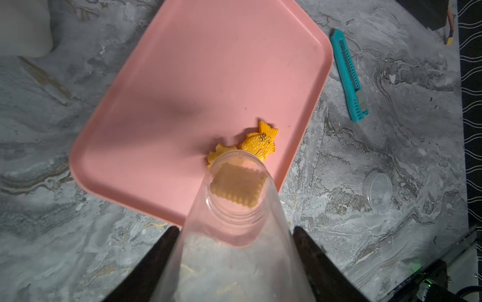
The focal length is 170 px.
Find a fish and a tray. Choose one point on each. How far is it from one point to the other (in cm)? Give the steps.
Fish: at (258, 144), depth ~ 21.0 cm
Tray: at (226, 64), depth ~ 20.7 cm
Gap in the image plane ~ 9.9 cm
Depth gap = 21.0 - 20.7 = 0.3 cm
Total distance = sqrt(gap in the image plane**2 + depth gap**2) = sqrt(9.9**2 + 0.3**2) = 9.9 cm
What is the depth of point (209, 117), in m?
0.199
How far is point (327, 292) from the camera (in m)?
0.060
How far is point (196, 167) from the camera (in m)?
0.194
